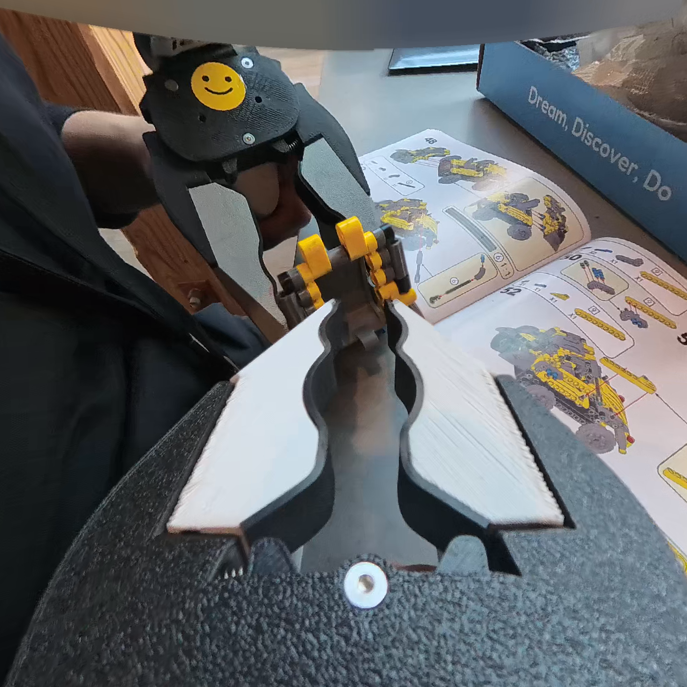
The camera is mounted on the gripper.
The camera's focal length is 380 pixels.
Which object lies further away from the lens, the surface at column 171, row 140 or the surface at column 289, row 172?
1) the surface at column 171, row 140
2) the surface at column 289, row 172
2
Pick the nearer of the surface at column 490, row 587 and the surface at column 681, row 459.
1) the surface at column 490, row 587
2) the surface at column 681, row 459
1
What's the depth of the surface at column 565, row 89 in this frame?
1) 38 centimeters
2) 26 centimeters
2
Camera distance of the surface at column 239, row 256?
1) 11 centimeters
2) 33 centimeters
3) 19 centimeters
3
